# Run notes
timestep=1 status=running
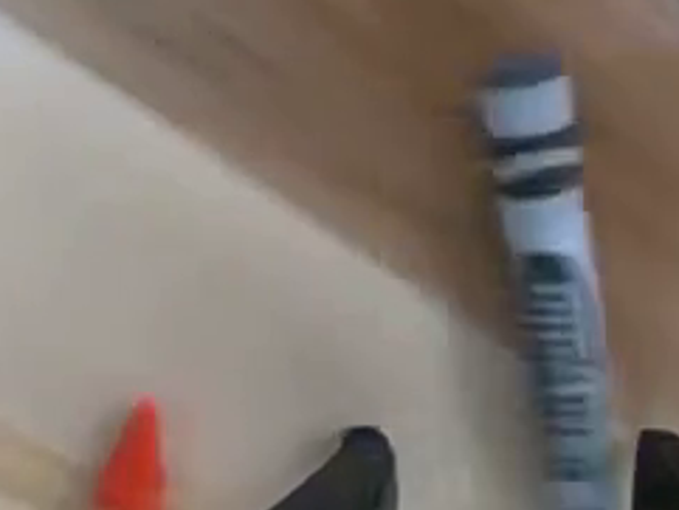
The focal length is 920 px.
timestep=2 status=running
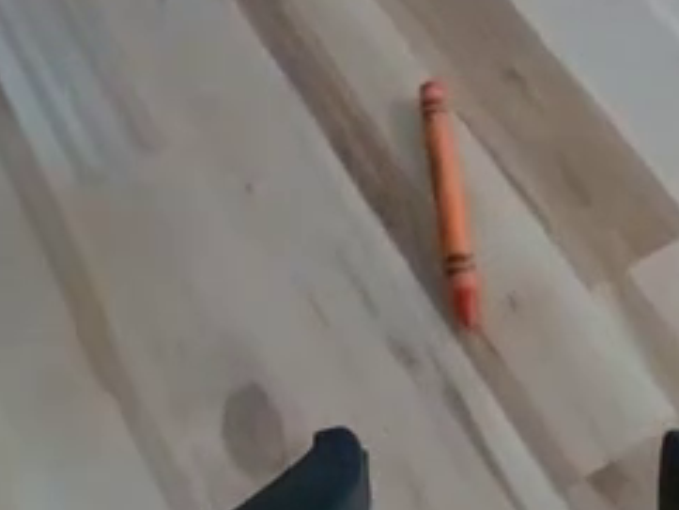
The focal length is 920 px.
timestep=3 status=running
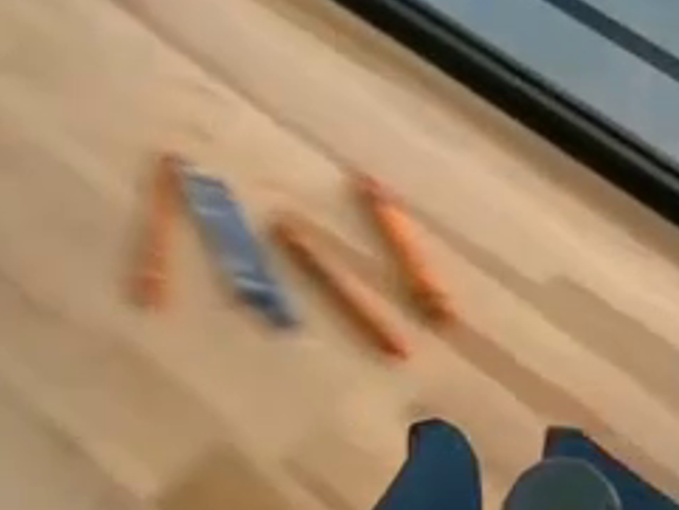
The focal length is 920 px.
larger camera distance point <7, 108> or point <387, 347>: point <7, 108>
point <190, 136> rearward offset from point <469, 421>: 9.0 cm
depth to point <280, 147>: 46.3 cm
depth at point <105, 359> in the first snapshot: 10.9 cm
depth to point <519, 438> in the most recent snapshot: 36.8 cm
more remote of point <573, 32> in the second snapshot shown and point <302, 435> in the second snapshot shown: point <573, 32> in the second snapshot shown
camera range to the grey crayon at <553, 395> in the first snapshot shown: 10.6 cm
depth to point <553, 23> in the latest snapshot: 202.2 cm
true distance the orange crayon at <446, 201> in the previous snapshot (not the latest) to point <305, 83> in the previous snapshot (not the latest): 7.2 cm
